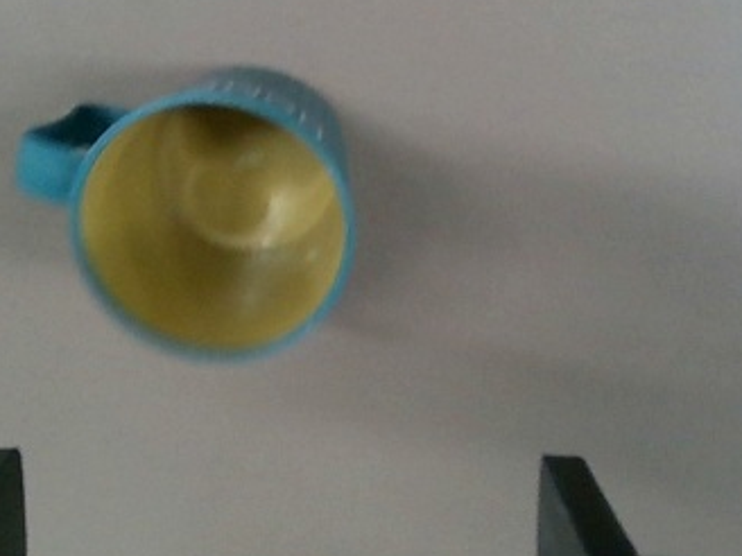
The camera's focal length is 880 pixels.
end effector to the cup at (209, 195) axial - 19.0 cm
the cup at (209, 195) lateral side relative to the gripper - Left
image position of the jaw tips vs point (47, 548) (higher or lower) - Higher
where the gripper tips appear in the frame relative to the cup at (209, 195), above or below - Below
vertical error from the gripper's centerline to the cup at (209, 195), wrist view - Up by 2.2 cm
